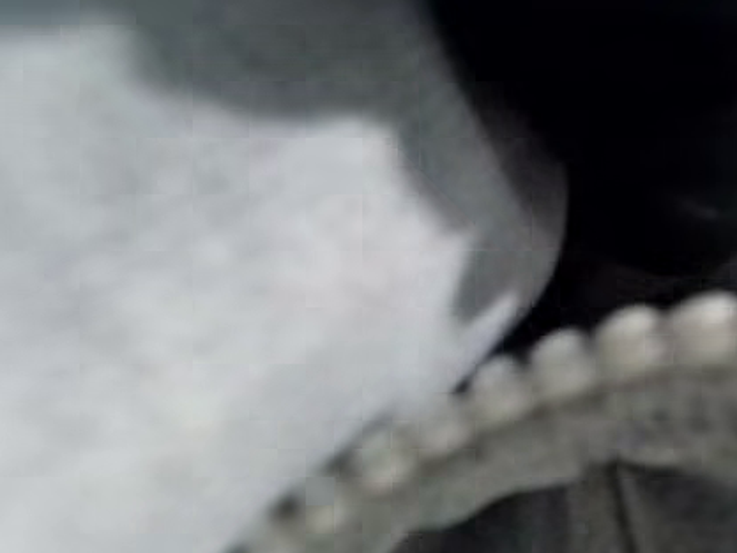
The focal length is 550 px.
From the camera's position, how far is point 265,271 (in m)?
0.070

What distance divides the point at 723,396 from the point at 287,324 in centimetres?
5.3

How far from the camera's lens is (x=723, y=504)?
0.065 meters

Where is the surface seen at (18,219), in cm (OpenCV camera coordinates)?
(-2.4, -0.4, 4.2)

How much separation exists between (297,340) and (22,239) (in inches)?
1.44

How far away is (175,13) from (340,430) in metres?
0.049

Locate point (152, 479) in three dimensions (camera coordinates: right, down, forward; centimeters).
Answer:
(-2.3, 2.2, 6.5)

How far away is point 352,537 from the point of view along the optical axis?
0.209ft

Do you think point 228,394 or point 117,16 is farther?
point 228,394

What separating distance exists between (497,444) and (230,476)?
3.3 centimetres

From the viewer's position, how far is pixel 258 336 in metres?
0.071

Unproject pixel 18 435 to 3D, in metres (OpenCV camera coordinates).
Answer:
(-0.033, 0.015, 0.057)

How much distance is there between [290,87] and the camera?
7.2 centimetres

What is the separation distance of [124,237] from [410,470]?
4.0 centimetres

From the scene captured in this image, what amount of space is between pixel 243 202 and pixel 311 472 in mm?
31

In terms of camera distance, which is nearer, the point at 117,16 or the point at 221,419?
the point at 117,16

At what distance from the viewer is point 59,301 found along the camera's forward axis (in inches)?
1.96

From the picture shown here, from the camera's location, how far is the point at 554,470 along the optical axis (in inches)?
2.76

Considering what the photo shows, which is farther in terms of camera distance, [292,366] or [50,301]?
[292,366]

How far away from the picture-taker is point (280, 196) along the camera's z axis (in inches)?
2.61

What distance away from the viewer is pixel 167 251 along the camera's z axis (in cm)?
4.9
